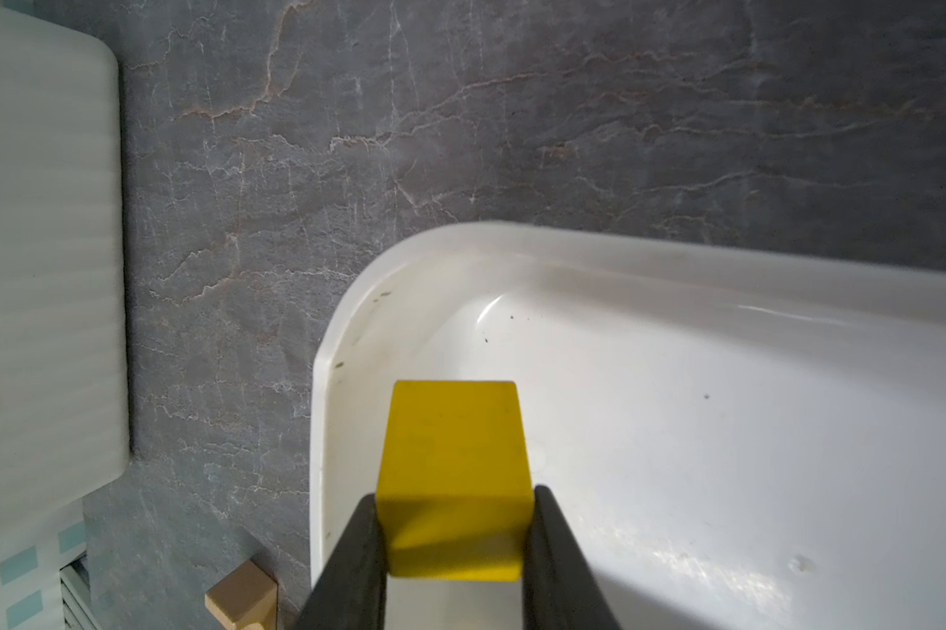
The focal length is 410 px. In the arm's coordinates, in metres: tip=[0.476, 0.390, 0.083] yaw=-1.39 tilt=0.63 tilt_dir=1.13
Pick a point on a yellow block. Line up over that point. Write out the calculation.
Yellow block: at (452, 444)
Spot straight below the gripper: (449, 527)
Error right in the image ≈ 0.002 m
Error up in the image ≈ 0.020 m
Image right, in the arm's axes = (cos(yaw), sin(yaw)) = (cos(-1.39), sin(-1.39)) = (0.180, -0.984)
Image up, in the arm's axes = (-sin(yaw), cos(yaw)) = (0.984, 0.180)
Move = error right × image right + error up × image up = 0.002 × (0.180, -0.984) + 0.020 × (0.984, 0.180) = (0.020, 0.002) m
Target = tip + move = (0.476, 0.390) + (0.020, 0.002) = (0.496, 0.392) m
Distance to move = √(0.020² + 0.002²) = 0.02010 m
Lined up already (within 0.02 m)? 0.02010 ≥ 0.02, so no
